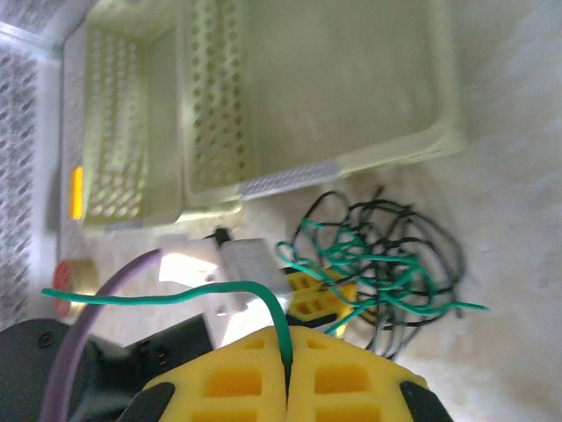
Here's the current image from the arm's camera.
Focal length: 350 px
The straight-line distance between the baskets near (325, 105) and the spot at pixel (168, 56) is 28.1 cm.
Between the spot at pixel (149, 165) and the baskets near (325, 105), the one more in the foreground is the baskets near (325, 105).
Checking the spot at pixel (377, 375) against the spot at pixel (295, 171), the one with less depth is the spot at pixel (377, 375).
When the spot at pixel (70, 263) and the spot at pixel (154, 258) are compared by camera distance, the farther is the spot at pixel (70, 263).
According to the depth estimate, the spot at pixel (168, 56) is 46.5 cm from the camera.
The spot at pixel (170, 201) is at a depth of 44.2 cm.
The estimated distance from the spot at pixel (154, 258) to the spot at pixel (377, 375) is 14.1 cm.
